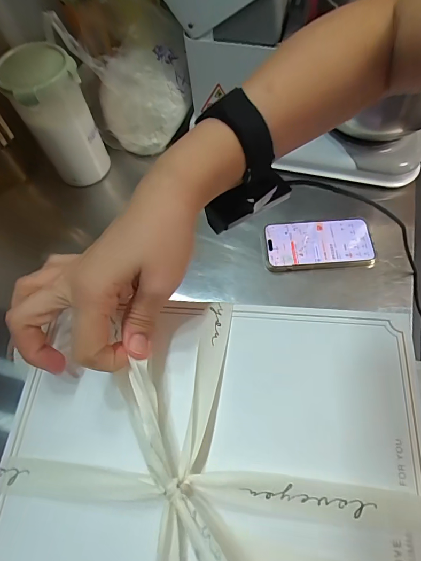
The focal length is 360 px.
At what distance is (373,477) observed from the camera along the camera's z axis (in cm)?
21.2

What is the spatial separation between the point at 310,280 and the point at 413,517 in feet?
1.164

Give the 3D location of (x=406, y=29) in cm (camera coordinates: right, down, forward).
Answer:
(13.4, -17.2, 24.1)

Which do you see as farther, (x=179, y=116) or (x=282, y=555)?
(x=179, y=116)

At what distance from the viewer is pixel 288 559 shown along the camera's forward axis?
0.197 metres

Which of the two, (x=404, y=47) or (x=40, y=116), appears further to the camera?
(x=40, y=116)

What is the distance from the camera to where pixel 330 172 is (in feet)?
1.936

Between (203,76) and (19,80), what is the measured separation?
26.2 cm

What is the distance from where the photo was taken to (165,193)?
0.705ft

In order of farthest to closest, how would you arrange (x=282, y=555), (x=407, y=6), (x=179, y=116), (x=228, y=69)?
1. (x=179, y=116)
2. (x=228, y=69)
3. (x=407, y=6)
4. (x=282, y=555)

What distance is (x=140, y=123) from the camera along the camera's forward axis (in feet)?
1.934

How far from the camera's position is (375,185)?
1.914 ft

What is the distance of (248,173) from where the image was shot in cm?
25.8

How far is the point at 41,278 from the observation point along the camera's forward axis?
23.3 cm

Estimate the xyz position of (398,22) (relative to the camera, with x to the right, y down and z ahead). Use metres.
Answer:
(0.128, -0.175, 0.238)

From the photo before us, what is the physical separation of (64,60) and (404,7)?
43.1 cm

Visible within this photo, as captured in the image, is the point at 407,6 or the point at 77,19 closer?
the point at 407,6

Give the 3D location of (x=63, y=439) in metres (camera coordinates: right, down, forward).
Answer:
(-0.093, 0.101, 0.237)

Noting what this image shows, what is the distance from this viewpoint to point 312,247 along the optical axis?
0.542 m

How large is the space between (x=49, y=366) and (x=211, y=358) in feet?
0.334

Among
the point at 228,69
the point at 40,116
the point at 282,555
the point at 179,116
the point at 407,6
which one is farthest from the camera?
the point at 179,116

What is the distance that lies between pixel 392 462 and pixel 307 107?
0.236 m

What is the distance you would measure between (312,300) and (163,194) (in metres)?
0.368
